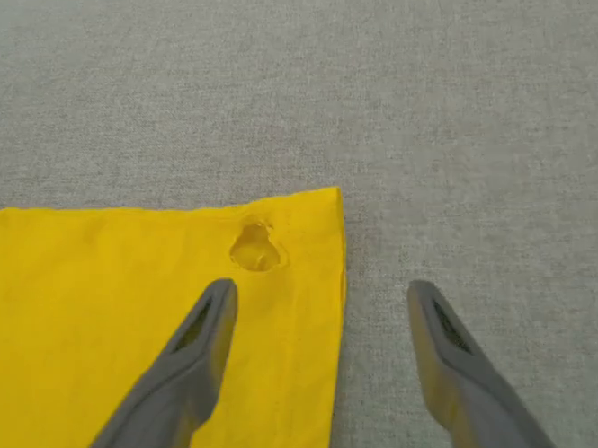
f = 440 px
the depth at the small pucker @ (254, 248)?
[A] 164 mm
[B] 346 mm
A
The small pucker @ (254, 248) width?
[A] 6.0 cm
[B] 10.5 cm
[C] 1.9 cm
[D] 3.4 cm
C
